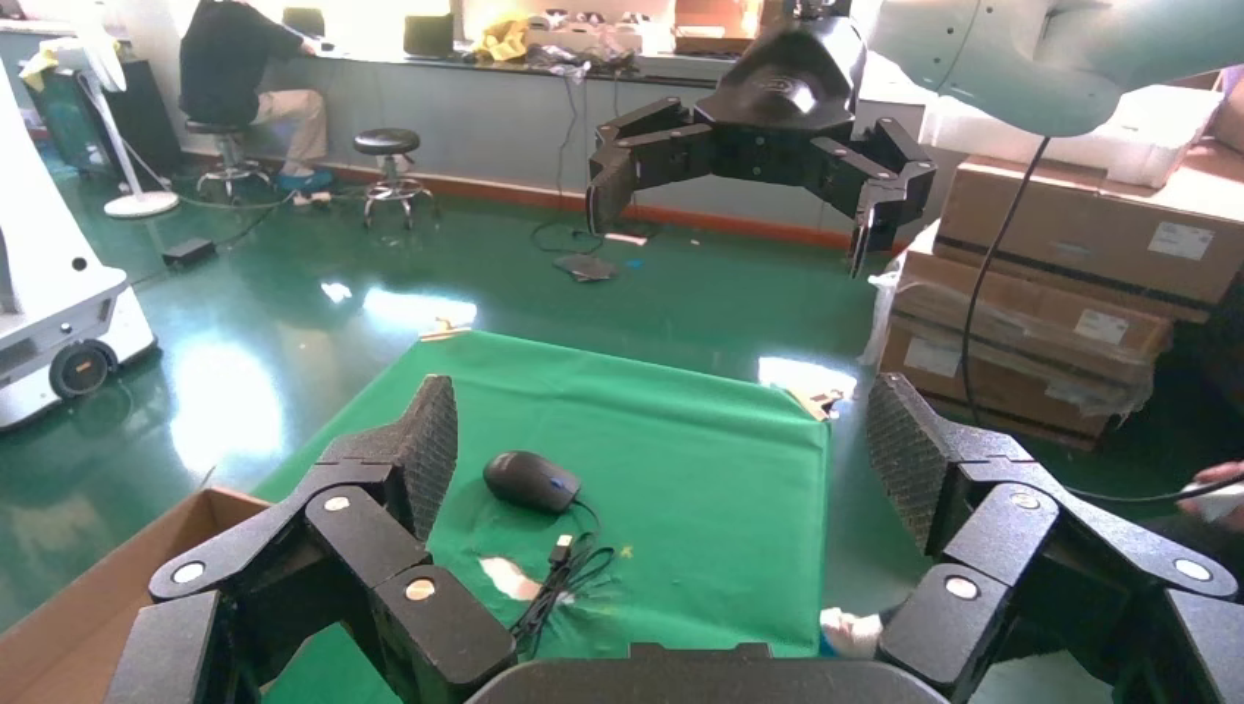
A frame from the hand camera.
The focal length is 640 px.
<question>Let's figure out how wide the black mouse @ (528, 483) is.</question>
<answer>approx. 5.7 cm</answer>
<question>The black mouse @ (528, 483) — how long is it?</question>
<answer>approx. 10.2 cm</answer>
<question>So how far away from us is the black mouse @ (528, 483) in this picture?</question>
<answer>approx. 67.3 cm</answer>
